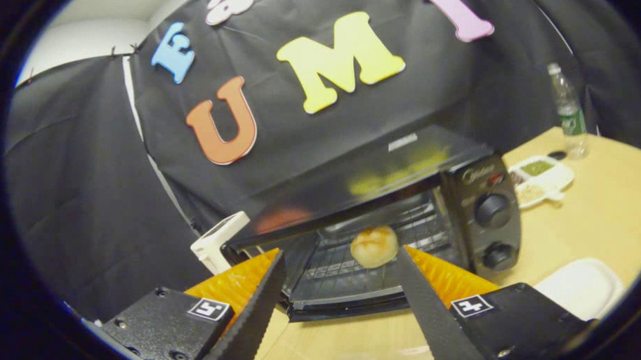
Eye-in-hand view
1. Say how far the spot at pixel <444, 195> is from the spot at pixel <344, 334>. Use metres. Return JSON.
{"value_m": 0.271}
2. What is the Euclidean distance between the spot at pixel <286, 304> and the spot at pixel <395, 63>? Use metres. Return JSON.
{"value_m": 0.745}
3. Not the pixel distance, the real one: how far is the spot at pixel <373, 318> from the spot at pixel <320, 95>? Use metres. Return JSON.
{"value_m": 0.689}
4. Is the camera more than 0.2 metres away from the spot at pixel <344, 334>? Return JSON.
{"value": true}
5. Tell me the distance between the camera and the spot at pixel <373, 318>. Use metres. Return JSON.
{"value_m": 0.267}
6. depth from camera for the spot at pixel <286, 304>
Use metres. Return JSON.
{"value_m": 0.295}
